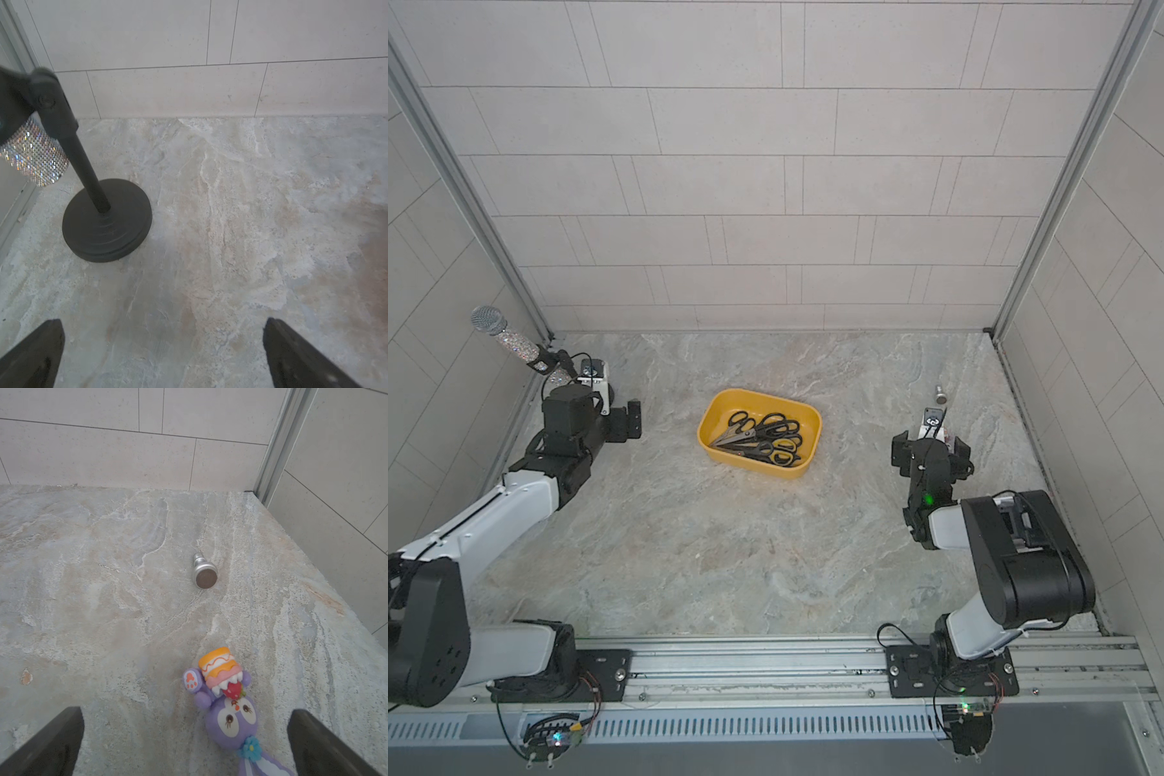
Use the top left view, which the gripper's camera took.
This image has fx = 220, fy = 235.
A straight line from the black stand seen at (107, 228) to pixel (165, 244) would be 6.8 centimetres long.
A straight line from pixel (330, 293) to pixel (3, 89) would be 30.0 centimetres long.
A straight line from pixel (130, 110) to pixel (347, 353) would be 41.6 centimetres long.
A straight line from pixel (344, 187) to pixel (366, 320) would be 14.9 centimetres long.
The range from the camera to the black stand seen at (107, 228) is 23.0 centimetres.
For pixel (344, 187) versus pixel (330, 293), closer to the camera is pixel (330, 293).
